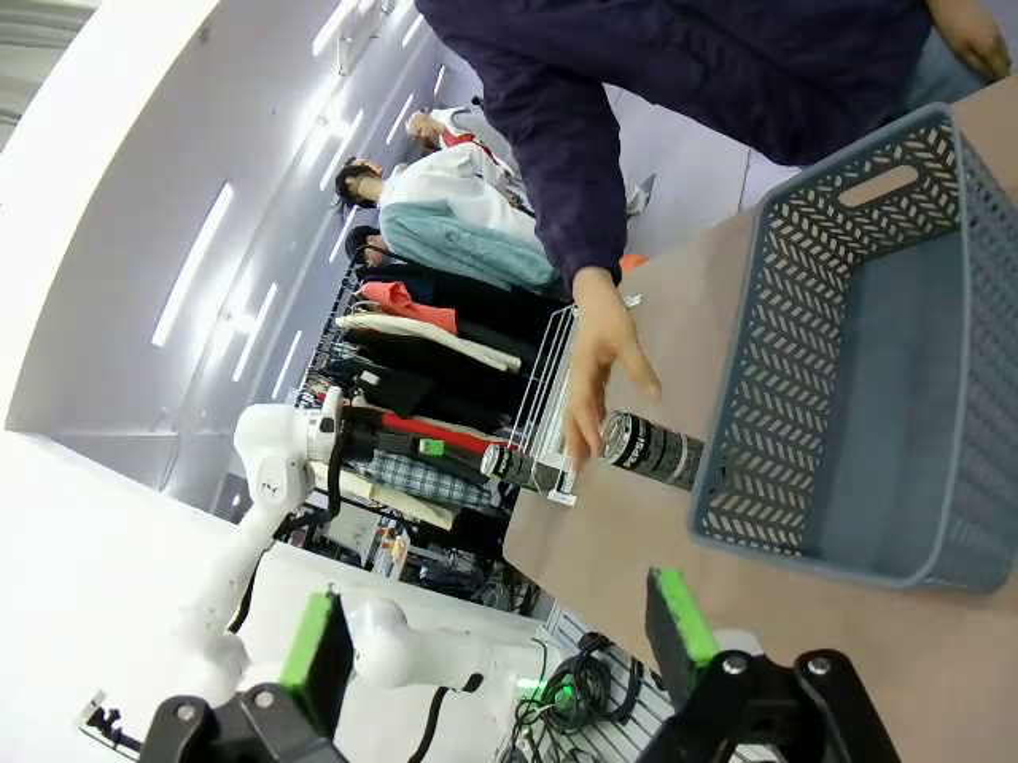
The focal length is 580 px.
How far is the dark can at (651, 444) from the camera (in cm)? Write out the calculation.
Physical span ≈ 5.1 cm
Edges: (642, 473), (658, 425)
Span in pixels = sqrt((658 - 642)^2 + (473 - 425)^2) = 51 px
Depth = focal length * physical span / span in pixels = 580 * 5.1 / 51 = 58.0 cm
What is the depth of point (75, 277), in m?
2.132
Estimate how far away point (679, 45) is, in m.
0.552
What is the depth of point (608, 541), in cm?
76.8
